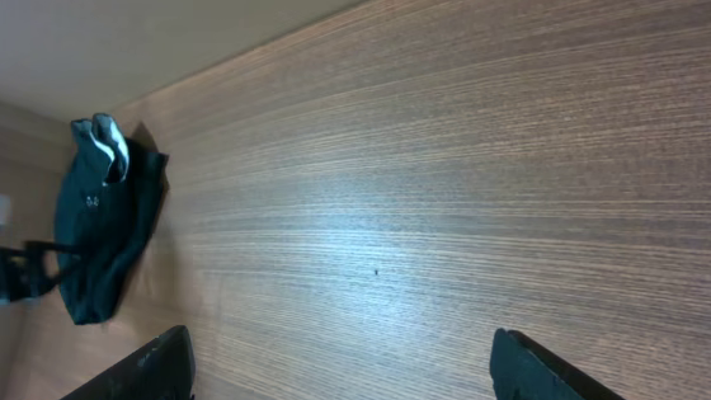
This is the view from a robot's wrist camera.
Question: Tell me the depth offset from the spot at pixel (x=598, y=240) to the spot at pixel (x=74, y=47).
Answer: Around 310 mm deeper.

Question: Tell me the depth offset from the spot at pixel (x=461, y=299) to the spot at pixel (x=61, y=144).
Answer: Around 614 mm deeper.

Question: Tell me the depth offset from the spot at pixel (x=417, y=210) to the spot at pixel (x=10, y=170).
Answer: Around 508 mm deeper.

Question: how far the spot at pixel (x=461, y=299) from the spot at pixel (x=74, y=47)
Answer: Roughly 594 mm.

Question: Checking: how far is the spot at pixel (x=97, y=34) from my camera right now?
Answer: Estimated at 513 mm.

Question: Distance, the spot at pixel (x=598, y=240) to the spot at pixel (x=10, y=170)?
Answer: Somewhere around 1030 mm.

